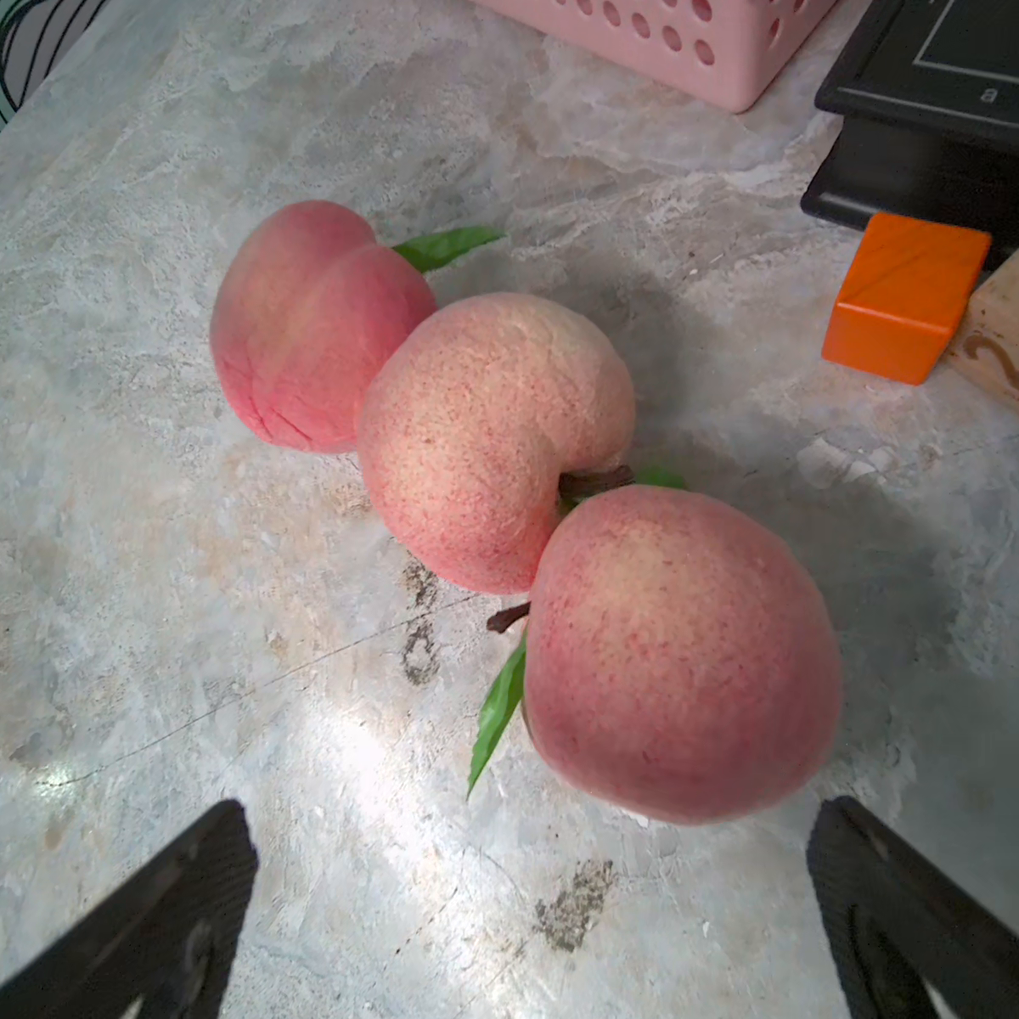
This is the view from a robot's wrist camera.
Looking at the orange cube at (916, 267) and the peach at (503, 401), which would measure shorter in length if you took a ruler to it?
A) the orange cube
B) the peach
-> A)
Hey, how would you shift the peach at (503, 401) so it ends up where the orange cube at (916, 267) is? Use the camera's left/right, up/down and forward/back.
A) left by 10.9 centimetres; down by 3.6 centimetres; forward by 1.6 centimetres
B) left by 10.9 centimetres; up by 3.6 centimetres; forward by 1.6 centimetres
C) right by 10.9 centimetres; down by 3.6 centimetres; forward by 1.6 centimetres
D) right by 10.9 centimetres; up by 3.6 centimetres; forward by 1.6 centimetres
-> D)
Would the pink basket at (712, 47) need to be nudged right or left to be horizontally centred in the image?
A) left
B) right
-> A)
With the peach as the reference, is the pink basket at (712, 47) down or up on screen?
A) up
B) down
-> A)
